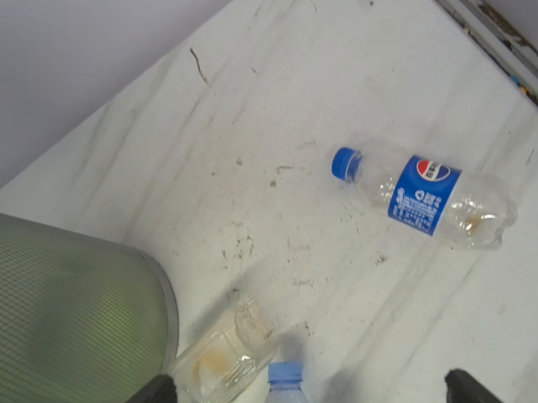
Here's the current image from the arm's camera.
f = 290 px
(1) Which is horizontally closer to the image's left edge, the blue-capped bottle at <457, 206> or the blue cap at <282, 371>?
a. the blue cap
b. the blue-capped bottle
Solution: a
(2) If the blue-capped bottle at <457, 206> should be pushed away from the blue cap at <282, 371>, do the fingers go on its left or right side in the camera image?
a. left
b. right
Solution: a
